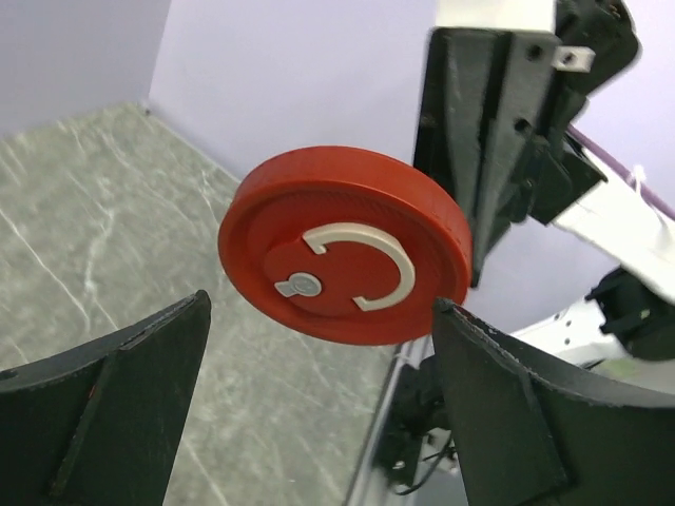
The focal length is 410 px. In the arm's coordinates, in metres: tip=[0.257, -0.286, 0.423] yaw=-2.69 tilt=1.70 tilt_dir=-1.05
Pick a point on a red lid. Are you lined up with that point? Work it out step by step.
Red lid: at (341, 241)
Spot straight below the gripper: below the picture
Offset right in the picture ≈ 0.005 m
Offset up in the picture ≈ 0.030 m
Picture right, in the arm's axes = (cos(yaw), sin(yaw)) = (cos(-2.69), sin(-2.69)) = (-0.900, -0.436)
Picture up, in the arm's axes = (-sin(yaw), cos(yaw)) = (0.436, -0.900)
Move = offset right × picture right + offset up × picture up = 0.005 × (-0.900, -0.436) + 0.030 × (0.436, -0.900) = (0.009, -0.029) m
Goal = tip + move = (0.257, -0.286) + (0.009, -0.029) = (0.266, -0.315) m
Length of the move = √(0.009² + (-0.029)²) = 0.030 m
Lined up (within 0.02 m)? 0.030 ≥ 0.02, so no
